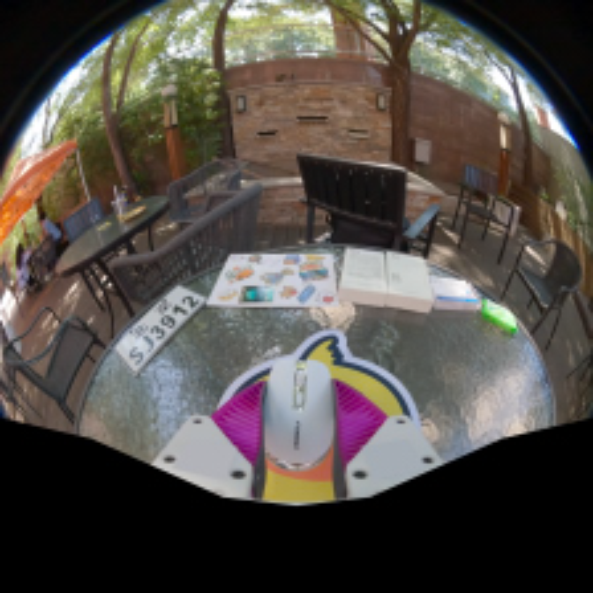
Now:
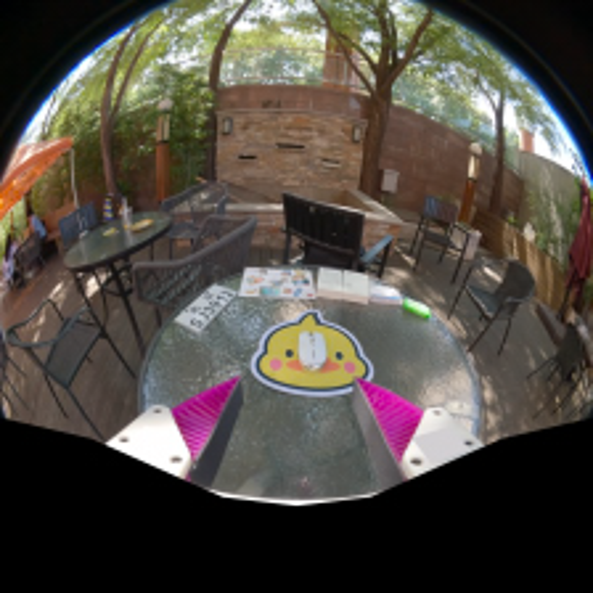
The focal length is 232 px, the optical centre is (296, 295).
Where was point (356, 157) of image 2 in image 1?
[384, 126]
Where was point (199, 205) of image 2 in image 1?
[216, 186]
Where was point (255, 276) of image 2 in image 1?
[240, 268]
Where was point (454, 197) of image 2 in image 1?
[489, 168]
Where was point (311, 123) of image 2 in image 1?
[330, 93]
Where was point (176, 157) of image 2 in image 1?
[189, 141]
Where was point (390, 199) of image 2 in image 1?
[425, 171]
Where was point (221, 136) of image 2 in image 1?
[235, 114]
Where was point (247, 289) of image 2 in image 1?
[222, 293]
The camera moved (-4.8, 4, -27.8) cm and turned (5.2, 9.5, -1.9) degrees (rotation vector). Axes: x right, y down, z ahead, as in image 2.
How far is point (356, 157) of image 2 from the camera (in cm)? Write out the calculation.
Match in image 1: (384, 126)
Lens distortion: too large to triangulate
Depth: about 349.5 cm
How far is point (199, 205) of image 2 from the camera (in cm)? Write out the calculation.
Match in image 1: (216, 186)
Lens distortion: too large to triangulate
Depth: about 214.5 cm
